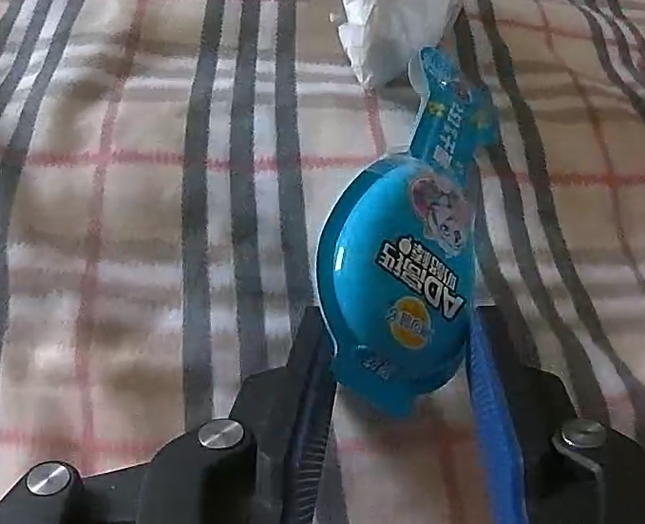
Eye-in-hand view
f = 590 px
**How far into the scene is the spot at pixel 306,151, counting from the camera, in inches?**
6.4 in

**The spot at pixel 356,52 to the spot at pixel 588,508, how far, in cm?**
14.9 cm

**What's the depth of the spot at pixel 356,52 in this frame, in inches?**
6.9 in

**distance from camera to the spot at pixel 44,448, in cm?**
11.5 cm

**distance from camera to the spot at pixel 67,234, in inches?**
5.5 in

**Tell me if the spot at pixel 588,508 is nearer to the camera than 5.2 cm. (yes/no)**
No

